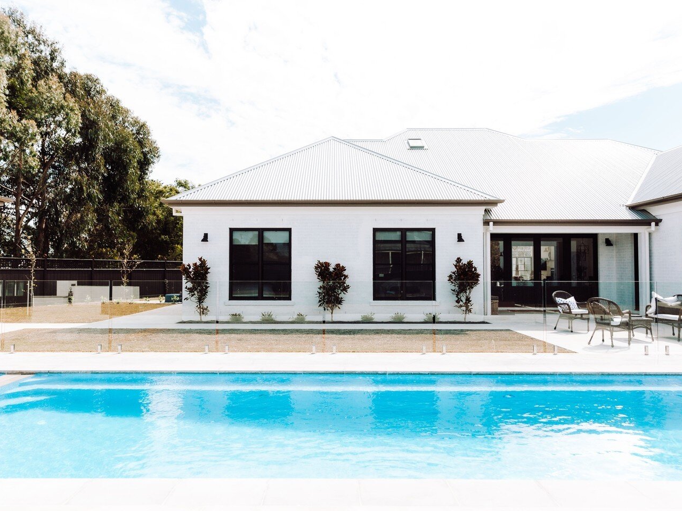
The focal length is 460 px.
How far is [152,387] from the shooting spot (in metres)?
7.29

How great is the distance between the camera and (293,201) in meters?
13.9

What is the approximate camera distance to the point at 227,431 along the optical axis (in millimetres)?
5872

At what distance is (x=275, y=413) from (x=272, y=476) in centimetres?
184

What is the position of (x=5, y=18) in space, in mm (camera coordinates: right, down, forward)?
(-16739, -11795, 22702)

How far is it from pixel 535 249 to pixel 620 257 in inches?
119

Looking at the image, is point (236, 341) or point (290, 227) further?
point (290, 227)

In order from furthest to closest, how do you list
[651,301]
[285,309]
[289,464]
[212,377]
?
[285,309] > [651,301] > [212,377] > [289,464]

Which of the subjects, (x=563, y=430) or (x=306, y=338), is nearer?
(x=563, y=430)

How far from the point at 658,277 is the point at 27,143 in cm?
2711

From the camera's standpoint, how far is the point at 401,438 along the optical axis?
18.6 feet

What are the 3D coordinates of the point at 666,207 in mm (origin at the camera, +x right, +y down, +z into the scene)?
(10206, -1498, 14835)

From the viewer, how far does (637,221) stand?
15.2 m

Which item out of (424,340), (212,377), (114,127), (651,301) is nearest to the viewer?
(212,377)

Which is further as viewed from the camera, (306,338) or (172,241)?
(172,241)

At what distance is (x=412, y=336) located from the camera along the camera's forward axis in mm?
10535

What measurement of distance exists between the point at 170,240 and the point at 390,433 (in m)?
30.3

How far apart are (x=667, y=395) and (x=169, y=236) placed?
31405 millimetres

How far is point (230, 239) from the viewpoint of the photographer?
1417 cm

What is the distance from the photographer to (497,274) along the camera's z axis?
17.1 m

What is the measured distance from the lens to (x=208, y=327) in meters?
12.6

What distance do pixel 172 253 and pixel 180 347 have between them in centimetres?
2425

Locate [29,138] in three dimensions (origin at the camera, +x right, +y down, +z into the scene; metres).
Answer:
(-15.09, -5.69, 22.10)
